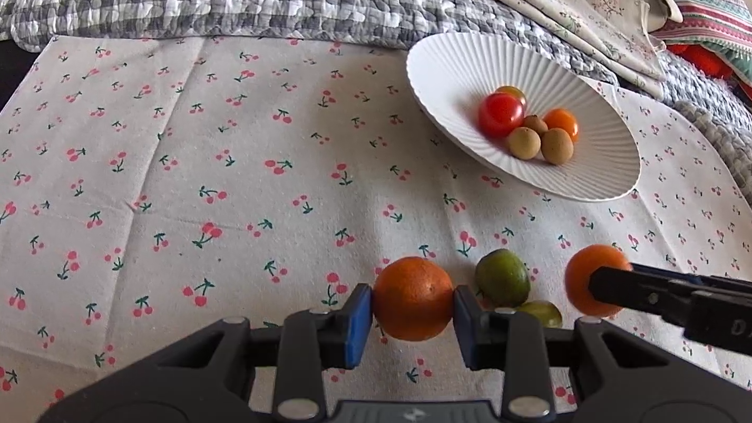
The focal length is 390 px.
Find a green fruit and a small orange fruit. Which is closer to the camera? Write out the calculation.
Green fruit: at (501, 274), depth ≈ 20.7 cm
Small orange fruit: at (413, 292), depth ≈ 13.7 cm
Compare the depths: 13.7 < 20.7
Closer to the camera: small orange fruit
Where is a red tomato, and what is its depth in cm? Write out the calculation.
Location: (501, 112)
Endpoints: (478, 114), (523, 114)
Size in the image = 523 − 478 = 45 px
True size ≈ 3.6 cm
Depth = focal length × true size ÷ size in the image = 390 × 3.6 ÷ 45 = 31.2 cm
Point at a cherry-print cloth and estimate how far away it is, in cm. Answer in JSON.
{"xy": [176, 185], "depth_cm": 21.0}
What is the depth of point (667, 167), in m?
0.378
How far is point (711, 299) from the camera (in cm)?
11.8
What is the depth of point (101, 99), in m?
0.235
